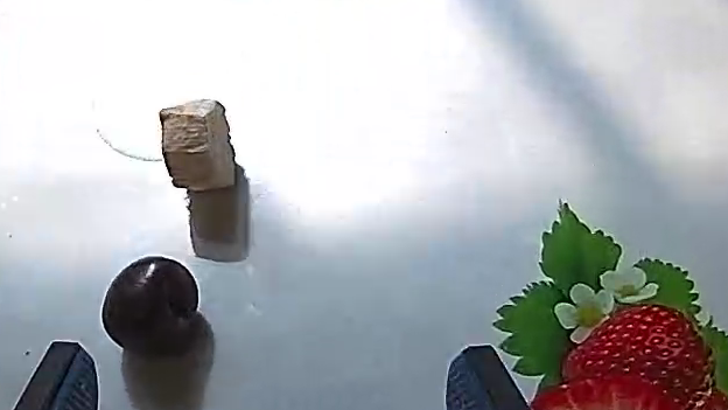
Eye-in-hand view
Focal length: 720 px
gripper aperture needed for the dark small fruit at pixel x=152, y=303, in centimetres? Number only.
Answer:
2.5
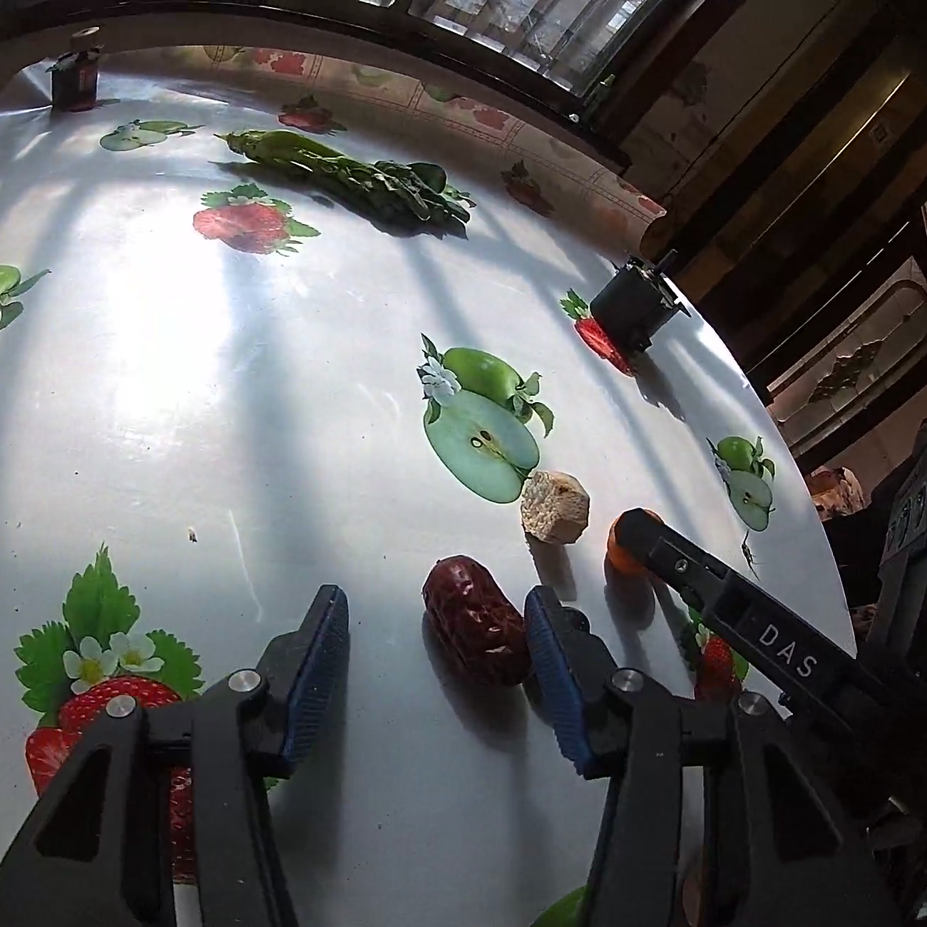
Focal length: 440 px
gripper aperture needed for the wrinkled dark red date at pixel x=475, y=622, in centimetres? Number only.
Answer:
2.3
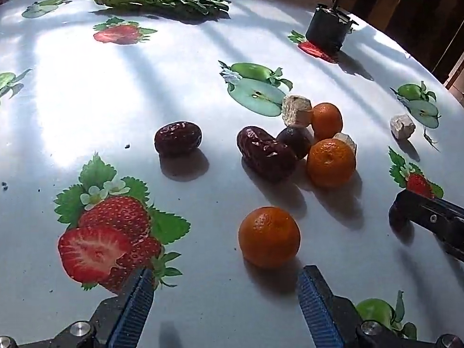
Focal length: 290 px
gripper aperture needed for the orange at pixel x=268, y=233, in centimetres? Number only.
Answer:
3.2
